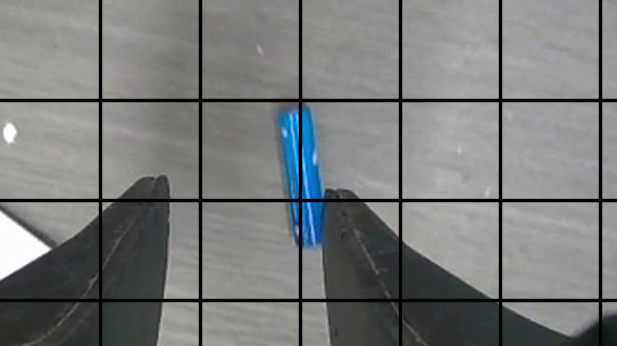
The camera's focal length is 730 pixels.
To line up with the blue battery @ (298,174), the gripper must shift right.
